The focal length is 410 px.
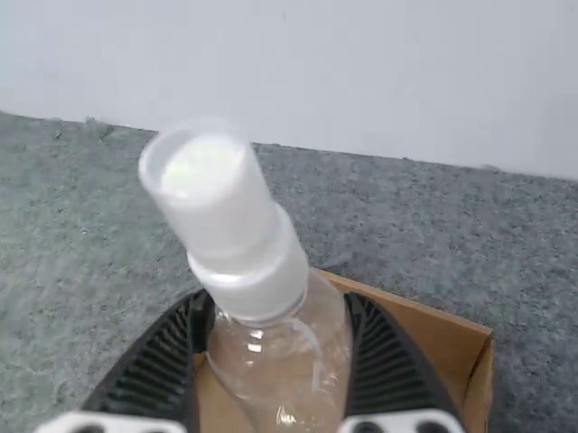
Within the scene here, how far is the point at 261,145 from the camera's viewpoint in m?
0.41

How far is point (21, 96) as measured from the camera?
0.48 metres

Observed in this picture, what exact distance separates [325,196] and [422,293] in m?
0.12

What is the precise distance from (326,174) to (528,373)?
0.22 m

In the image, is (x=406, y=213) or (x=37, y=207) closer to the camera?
(x=406, y=213)

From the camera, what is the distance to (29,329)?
0.972 feet

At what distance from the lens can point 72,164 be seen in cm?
42.8

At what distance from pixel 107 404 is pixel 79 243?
0.31 m

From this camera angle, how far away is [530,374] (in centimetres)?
23.8

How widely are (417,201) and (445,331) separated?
14.6cm

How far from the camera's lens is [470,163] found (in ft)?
1.18

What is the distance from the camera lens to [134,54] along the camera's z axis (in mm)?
384

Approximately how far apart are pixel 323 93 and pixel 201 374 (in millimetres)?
242

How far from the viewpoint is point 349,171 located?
37.3cm

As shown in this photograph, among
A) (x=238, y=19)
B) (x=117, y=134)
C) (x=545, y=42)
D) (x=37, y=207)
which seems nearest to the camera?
(x=545, y=42)

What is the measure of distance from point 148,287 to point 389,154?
23.8 cm

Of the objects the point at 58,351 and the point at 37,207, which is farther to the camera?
the point at 37,207

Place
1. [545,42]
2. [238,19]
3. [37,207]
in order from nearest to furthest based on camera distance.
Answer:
[545,42], [238,19], [37,207]

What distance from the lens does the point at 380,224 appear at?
32.6 centimetres

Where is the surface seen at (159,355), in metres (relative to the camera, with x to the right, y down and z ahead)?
(-0.031, 0.031, 0.090)

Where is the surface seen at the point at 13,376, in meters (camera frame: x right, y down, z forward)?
(-0.191, 0.107, 0.272)

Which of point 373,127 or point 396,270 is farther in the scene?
point 373,127

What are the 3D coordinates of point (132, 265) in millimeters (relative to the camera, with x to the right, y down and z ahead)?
(-132, 39, 326)
